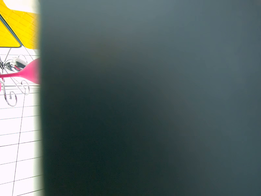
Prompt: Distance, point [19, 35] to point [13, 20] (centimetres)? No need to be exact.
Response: 3

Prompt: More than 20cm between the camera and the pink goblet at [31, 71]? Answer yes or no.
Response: yes

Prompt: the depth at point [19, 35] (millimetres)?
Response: 145

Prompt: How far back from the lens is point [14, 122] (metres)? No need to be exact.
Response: 0.56

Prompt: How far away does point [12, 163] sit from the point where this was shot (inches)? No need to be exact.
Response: 20

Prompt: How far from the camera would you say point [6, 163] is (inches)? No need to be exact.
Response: 19

